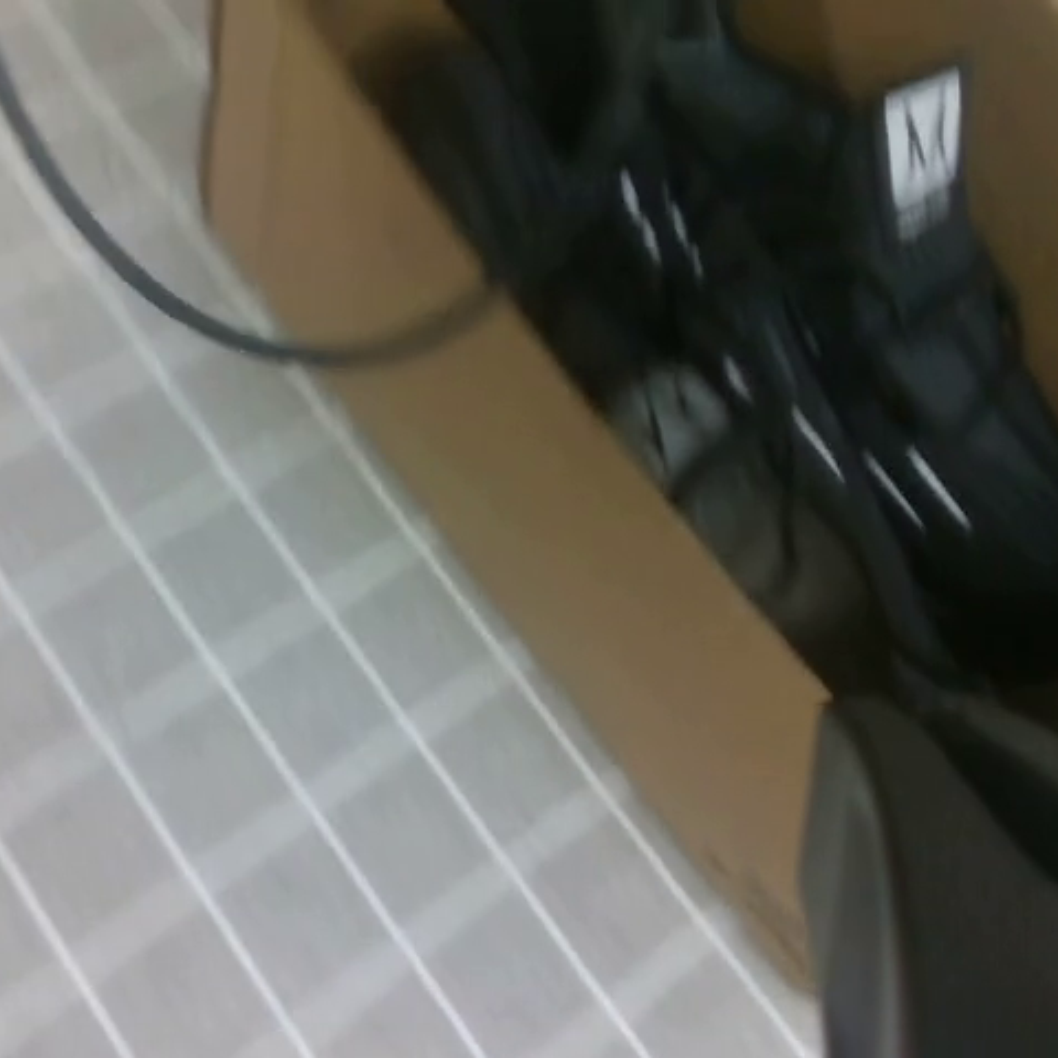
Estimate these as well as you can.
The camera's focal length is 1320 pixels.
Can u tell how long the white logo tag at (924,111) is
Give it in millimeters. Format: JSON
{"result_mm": 40}
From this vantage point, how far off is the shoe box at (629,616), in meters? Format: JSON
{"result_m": 0.356}
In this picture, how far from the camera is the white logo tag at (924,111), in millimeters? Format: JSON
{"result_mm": 382}
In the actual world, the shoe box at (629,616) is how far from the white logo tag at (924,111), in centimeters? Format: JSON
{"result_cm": 17.0}
